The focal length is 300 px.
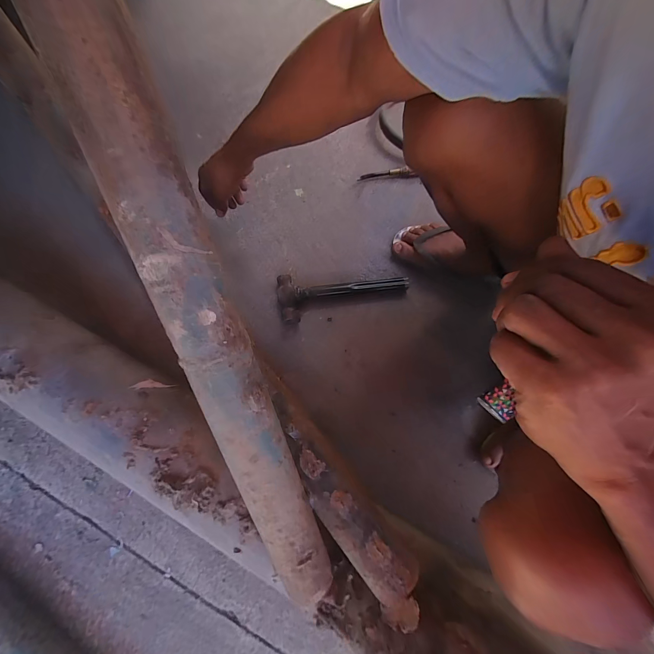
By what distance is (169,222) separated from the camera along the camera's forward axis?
0.210 metres

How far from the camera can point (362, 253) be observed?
0.677 m

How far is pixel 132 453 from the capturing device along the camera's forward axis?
0.429 metres

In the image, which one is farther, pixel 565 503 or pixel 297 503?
pixel 297 503

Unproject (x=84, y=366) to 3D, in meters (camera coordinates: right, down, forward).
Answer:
(-0.384, 0.063, 0.474)

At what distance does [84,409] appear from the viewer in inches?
17.43

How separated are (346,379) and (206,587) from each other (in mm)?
443

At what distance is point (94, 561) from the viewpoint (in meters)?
0.542

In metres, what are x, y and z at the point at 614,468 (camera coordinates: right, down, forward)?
(0.159, 0.078, 0.166)

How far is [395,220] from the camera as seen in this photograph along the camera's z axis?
0.692 m

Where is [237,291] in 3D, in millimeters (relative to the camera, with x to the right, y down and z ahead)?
(-193, -77, 646)

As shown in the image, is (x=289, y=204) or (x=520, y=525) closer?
(x=520, y=525)

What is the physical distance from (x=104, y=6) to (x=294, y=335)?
1.628ft

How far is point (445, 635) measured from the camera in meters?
0.308

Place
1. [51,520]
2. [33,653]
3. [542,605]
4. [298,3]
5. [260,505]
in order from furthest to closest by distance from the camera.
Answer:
1. [298,3]
2. [51,520]
3. [33,653]
4. [260,505]
5. [542,605]

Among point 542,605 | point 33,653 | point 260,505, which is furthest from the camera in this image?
point 33,653

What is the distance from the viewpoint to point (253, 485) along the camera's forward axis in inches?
11.13

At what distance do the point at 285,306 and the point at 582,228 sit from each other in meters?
0.476

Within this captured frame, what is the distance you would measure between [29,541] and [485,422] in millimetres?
884

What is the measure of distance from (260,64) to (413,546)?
3.882 ft

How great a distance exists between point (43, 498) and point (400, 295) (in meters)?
0.805

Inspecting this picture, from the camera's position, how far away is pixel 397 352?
621mm

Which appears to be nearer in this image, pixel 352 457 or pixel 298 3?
pixel 352 457
